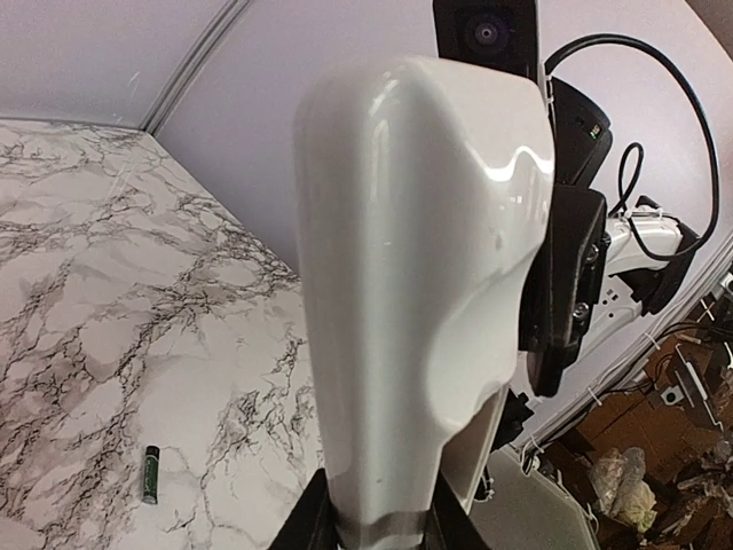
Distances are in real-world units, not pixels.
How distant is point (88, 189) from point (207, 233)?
0.19 meters

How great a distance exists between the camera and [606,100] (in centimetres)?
52.3

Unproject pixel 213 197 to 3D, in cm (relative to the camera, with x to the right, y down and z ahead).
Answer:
(-30.6, -16.4, 68.7)

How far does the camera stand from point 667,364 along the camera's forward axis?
0.63 metres

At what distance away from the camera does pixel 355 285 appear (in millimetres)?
44

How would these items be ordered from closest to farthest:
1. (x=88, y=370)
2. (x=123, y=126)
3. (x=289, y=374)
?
1. (x=88, y=370)
2. (x=289, y=374)
3. (x=123, y=126)

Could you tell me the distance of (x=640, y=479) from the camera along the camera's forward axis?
151.0cm

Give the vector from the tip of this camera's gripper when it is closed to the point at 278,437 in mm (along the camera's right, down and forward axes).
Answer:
(-90, 91, 244)

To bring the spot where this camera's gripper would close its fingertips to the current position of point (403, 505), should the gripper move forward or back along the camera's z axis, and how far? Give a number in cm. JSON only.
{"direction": "back", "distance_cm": 3.1}

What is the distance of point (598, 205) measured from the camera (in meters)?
0.12

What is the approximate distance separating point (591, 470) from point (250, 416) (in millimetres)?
1940

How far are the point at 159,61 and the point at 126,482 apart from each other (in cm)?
68.1

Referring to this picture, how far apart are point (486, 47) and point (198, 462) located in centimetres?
31.0

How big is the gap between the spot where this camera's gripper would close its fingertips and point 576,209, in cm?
10.8

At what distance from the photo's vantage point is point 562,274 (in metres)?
0.10

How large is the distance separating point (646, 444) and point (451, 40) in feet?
9.09

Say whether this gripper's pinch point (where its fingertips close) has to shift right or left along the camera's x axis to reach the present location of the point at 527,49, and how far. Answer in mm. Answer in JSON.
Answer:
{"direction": "right", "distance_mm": 52}

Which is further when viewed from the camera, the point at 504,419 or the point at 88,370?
the point at 504,419

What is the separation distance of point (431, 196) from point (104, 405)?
28.9cm

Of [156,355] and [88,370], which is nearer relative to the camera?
[88,370]

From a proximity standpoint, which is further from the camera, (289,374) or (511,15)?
(289,374)

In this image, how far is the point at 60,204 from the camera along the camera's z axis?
0.32 m

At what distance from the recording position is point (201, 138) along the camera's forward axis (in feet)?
2.19

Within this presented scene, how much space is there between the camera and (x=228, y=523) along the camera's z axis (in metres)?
0.23

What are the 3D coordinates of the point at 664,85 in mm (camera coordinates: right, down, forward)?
(520, -353, 493)

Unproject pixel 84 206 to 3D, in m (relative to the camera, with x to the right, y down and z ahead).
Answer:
(-0.330, -0.087, 0.351)

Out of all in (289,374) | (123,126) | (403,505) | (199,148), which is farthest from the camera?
(199,148)
